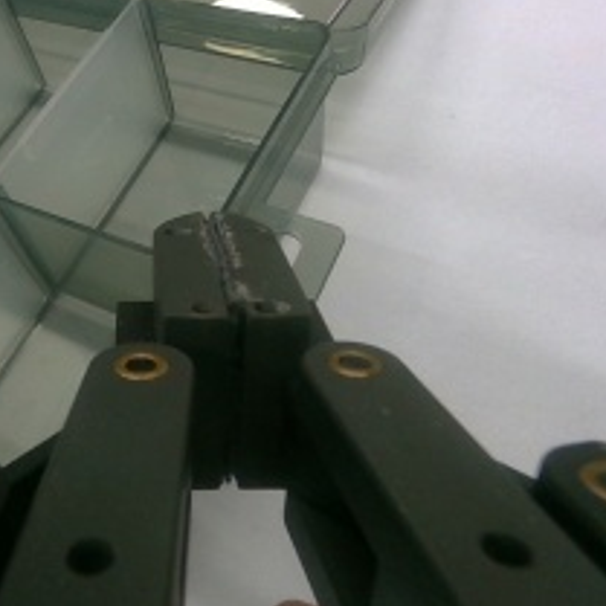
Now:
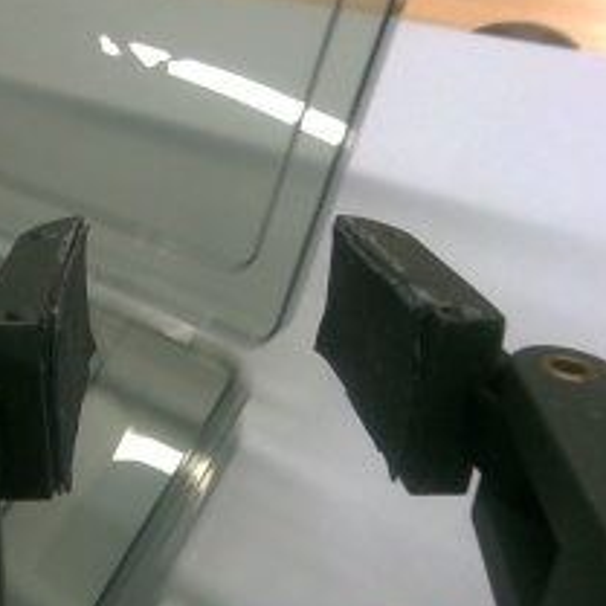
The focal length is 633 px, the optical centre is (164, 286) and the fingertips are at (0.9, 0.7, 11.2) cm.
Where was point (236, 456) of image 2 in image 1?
[319, 176]
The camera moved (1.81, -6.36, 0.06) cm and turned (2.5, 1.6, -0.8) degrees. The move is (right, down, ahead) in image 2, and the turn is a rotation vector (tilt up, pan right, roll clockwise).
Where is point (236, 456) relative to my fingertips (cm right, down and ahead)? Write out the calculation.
Match in image 1: (319, 176)
Lens distortion: small
Corrected for the turn = (319, 176) rotated by (-2.5, -1.6, 0.8) degrees = (301, 207)
Shift in y = 207 - 456 = -249 px
Pixels from centre = 207 - 286 = -79 px
Depth = (focal length * move down - pixels from centre * move ahead) / shift = (633 * (-6.36) - (-79) * 0.06) / (-249) = (-4025.88 - (-4.74)) / (-249) = -4021.14 / (-249) = 16.1 cm
Right of the camera = (x - centre x) * depth / focal length = (236 - 164) * 16.1 / 633 = 1.8 cm
Down from the camera = (y - centre y) * depth / focal length = (456 - 286) * 16.1 / 633 = 4.3 cm
Offset = (right, down, depth) - fingertips = (1.8, 4.3, 16.1) - (0.9, 0.7, 11.2) = (0.9, 3.6, 4.9) cm
Between the fingers? no
